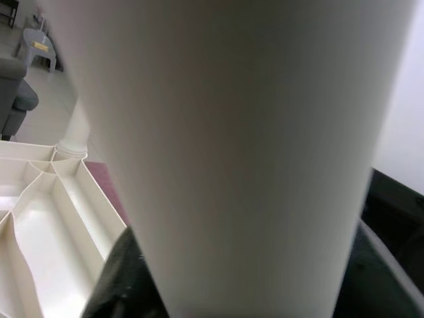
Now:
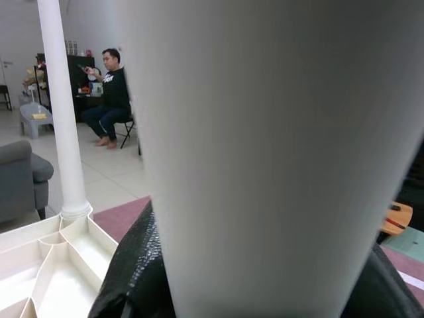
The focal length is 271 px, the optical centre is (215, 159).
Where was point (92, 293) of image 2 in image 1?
[68, 233]
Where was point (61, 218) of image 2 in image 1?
[55, 151]
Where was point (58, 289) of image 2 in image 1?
[34, 216]
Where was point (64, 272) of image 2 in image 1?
[43, 202]
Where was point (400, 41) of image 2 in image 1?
out of view
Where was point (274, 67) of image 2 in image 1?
out of view
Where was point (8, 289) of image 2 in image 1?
out of view
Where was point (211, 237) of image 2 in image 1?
out of view
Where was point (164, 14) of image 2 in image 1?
out of view
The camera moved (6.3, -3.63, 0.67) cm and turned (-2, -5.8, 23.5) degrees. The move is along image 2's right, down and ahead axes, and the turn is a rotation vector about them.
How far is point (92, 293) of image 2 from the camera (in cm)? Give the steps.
Same point in image 1: (68, 233)
Lens distortion: small
Without the rotation = (68, 233) rotated by (2, 5.8, -23.5) degrees = (139, 265)
Shift in x = 139 - 92 = 47 px
Pixels from centre = 139 - 215 = -76 px
Depth = (focal length · move right - pixels from centre · move ahead) / shift = (271 · 6.3 - (-76) · 0.67) / 47 = (1707.3 - (-50.92)) / 47 = 1758.22 / 47 = 37.4 cm
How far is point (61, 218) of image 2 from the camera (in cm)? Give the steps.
Same point in image 1: (55, 151)
Lens distortion: small
Without the rotation = (55, 151) rotated by (2, 5.8, -23.5) degrees = (97, 198)
Shift in x = 97 - 61 = 36 px
Pixels from centre = 97 - 215 = -118 px
Depth = (focal length · move right - pixels from centre · move ahead) / shift = (271 · 6.3 - (-118) · 0.67) / 36 = (1707.3 - (-79.06)) / 36 = 1786.36 / 36 = 49.6 cm
